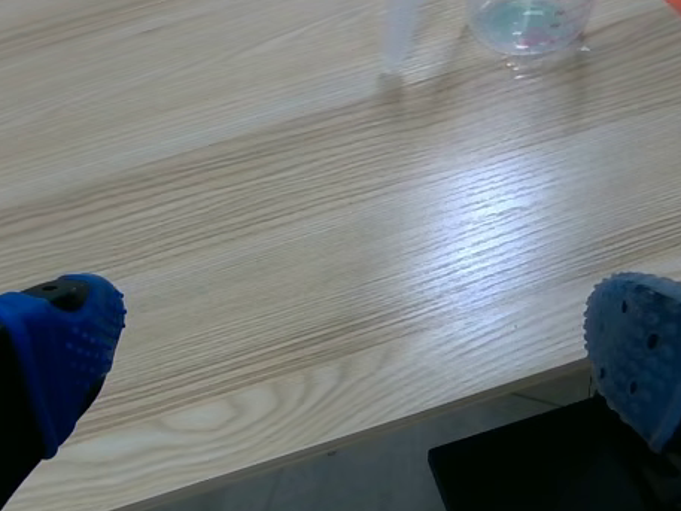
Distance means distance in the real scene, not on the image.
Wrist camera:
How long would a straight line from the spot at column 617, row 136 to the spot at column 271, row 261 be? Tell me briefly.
Somewhere around 8.1 in.
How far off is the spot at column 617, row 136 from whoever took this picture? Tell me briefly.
13.2 in from the camera.
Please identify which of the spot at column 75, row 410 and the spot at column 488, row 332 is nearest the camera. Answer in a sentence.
The nearer one is the spot at column 75, row 410.
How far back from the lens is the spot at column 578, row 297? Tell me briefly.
About 11.2 in.
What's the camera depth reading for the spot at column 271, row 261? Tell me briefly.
12.4 in or so.
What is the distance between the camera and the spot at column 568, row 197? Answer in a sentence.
I'd say 12.5 in.
